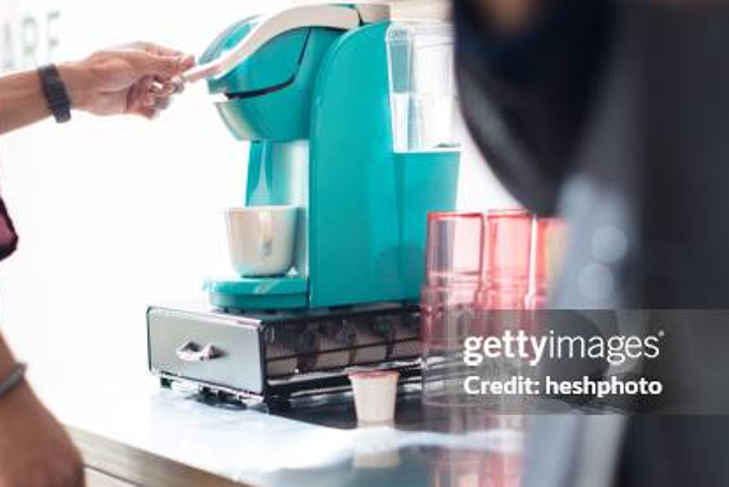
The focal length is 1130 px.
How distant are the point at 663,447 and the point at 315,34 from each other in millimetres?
979

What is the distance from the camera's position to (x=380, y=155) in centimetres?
144

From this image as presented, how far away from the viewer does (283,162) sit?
1462 mm

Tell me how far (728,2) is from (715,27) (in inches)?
1.0

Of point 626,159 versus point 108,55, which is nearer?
point 626,159

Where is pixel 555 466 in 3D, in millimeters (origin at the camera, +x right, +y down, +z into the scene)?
(93, 108, 550)

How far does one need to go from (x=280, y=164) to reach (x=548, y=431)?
936 millimetres

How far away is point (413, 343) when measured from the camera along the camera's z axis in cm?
144

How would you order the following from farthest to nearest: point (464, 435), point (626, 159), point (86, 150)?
1. point (86, 150)
2. point (464, 435)
3. point (626, 159)

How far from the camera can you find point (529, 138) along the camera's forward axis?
616mm

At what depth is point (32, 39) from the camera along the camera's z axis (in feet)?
9.11

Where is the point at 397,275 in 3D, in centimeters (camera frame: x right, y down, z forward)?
(4, 4, 147)

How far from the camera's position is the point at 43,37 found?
2.73 meters

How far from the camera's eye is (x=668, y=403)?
2.06 ft

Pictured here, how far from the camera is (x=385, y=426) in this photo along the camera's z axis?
1253 mm

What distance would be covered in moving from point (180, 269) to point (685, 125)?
1940mm

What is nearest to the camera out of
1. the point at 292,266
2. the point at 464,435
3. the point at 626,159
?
the point at 626,159

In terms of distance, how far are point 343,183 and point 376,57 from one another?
0.56 ft

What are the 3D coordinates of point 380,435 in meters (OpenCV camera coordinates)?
(0.02, 0.21, 1.21)

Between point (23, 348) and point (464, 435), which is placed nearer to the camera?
point (464, 435)

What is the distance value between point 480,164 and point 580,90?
109 cm

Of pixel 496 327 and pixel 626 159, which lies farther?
pixel 496 327

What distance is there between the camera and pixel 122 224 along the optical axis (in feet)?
8.55
